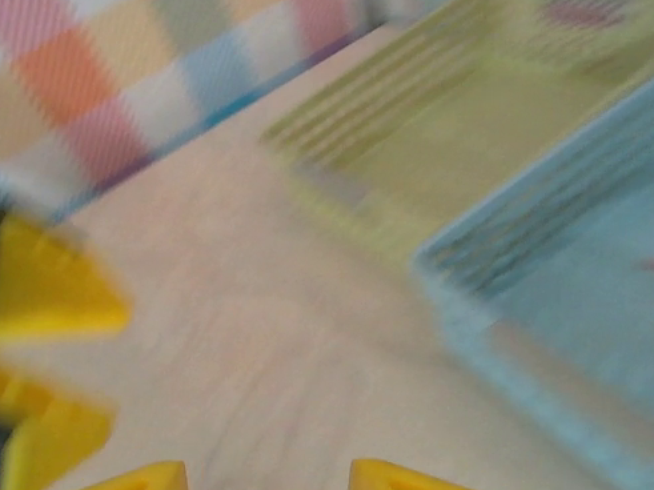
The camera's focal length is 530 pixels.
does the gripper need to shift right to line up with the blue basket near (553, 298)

yes

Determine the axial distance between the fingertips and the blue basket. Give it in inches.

The approach depth from the fingertips to the blue basket is about 9.0 inches.

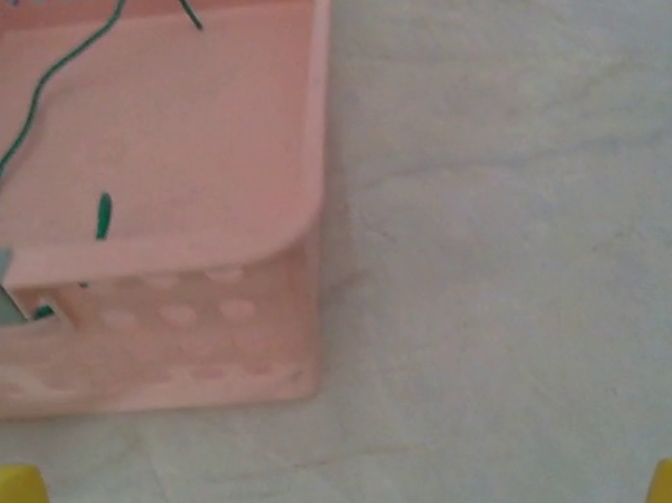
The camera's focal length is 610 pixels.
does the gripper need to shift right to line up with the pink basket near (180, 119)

no

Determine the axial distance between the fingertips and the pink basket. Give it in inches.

The approach depth from the fingertips to the pink basket is about 8.8 inches.

